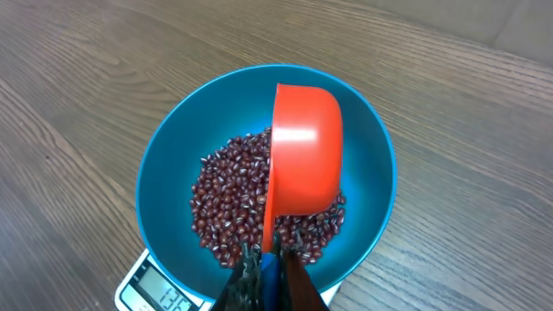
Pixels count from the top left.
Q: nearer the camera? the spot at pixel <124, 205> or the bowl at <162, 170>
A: The bowl at <162, 170>
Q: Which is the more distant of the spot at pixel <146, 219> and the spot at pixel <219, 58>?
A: The spot at pixel <219, 58>
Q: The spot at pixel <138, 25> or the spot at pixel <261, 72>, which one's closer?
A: The spot at pixel <261, 72>
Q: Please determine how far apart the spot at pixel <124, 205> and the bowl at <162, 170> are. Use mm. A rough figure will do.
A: Around 122 mm
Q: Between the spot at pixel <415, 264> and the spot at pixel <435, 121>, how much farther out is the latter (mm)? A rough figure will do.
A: Around 58 mm
